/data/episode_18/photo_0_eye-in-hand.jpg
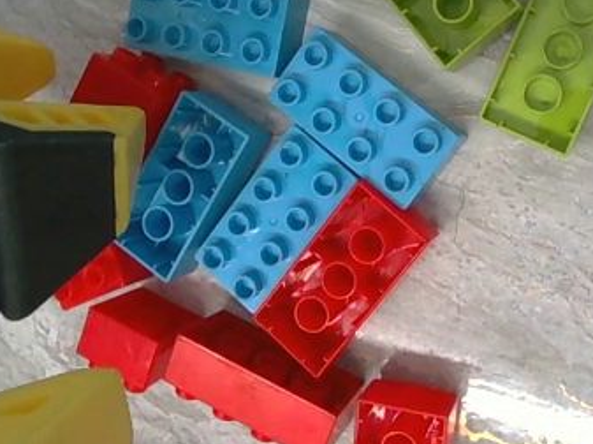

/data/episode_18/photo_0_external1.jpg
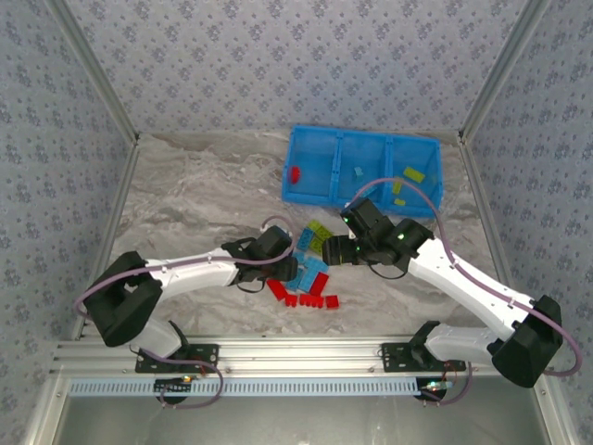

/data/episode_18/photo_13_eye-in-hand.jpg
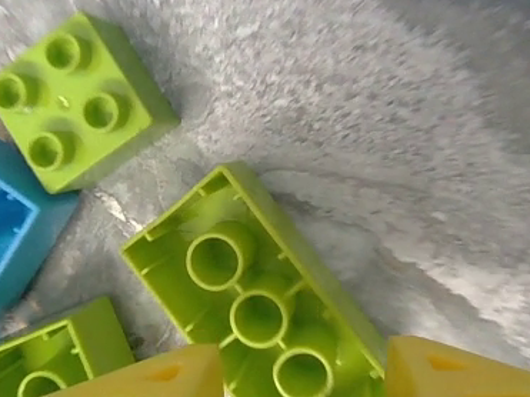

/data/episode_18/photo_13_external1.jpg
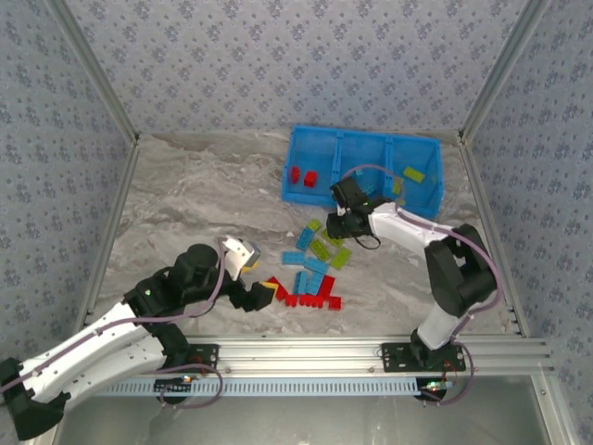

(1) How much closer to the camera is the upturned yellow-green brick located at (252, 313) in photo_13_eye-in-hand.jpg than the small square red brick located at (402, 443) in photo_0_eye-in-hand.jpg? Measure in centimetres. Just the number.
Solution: 10.3
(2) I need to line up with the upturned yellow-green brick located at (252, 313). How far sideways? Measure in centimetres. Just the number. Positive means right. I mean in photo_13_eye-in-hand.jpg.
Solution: -1.1
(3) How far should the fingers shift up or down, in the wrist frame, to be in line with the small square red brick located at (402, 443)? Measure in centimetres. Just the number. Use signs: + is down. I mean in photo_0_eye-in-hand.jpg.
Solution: 11.9
